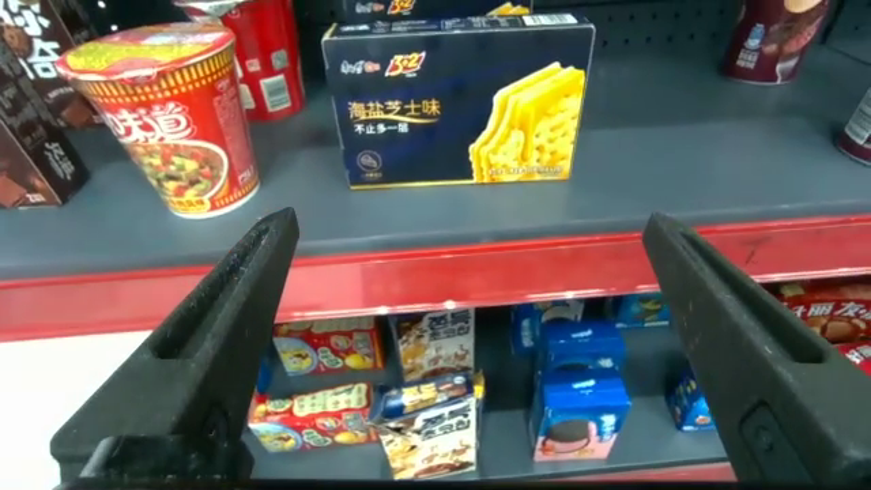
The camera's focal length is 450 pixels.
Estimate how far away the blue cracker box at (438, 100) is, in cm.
28.3
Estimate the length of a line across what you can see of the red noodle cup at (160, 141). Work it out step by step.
Real span ~ 11.7 cm
Edges: (142, 28), (172, 212)
Span in pixels = sqrt((172 - 142)**2 + (212 - 28)**2) = 186 px
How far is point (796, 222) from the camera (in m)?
0.29
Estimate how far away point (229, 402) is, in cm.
8.5
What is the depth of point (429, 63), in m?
0.27
